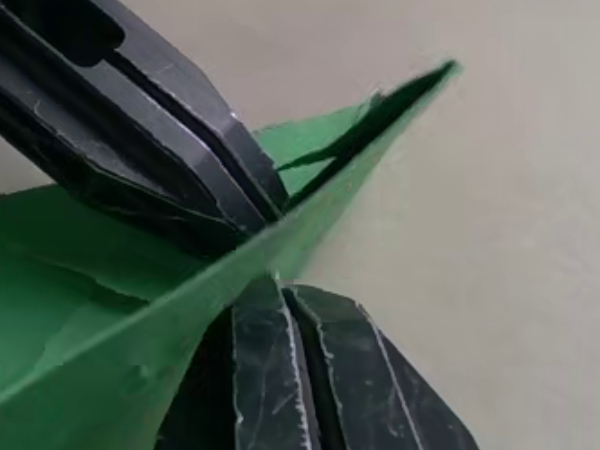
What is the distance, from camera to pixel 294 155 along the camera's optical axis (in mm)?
158

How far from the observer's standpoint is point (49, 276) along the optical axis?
0.145 m

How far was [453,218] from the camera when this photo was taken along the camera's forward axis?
0.147 metres

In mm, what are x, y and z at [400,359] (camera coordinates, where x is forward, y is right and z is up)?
(76, 11, -14)

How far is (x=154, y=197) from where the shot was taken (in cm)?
12.4

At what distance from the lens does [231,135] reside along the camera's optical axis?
0.131 metres

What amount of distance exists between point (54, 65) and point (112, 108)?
13 millimetres

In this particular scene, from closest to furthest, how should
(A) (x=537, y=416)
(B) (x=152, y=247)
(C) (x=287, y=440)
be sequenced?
(C) (x=287, y=440) < (A) (x=537, y=416) < (B) (x=152, y=247)

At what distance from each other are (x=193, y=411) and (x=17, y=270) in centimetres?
9.2

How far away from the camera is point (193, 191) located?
123mm

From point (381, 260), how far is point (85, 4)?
75 millimetres

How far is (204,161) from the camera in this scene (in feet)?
0.411

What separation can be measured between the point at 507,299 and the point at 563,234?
0.020 metres

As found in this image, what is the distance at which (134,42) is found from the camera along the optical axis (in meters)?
0.128

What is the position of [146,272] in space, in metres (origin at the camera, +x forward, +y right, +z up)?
(0.145, -0.032, -0.010)

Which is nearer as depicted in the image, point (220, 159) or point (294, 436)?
point (294, 436)

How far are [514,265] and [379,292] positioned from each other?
26 millimetres

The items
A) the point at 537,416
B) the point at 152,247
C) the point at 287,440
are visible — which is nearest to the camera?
the point at 287,440

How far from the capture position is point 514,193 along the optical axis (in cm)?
15.0

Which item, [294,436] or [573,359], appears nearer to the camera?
[294,436]

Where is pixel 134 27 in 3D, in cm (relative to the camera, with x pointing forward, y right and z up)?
(13.0, -3.1, 3.7)

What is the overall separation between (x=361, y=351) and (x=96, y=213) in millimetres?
92

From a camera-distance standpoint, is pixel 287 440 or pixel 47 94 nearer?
pixel 287 440
